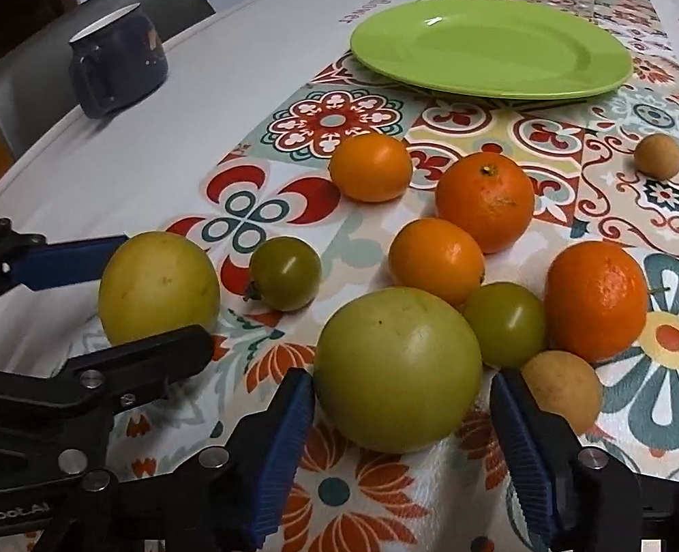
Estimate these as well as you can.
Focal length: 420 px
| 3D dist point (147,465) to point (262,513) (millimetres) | 94 |
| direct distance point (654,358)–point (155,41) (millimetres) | 440 |
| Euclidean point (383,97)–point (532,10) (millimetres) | 203 |
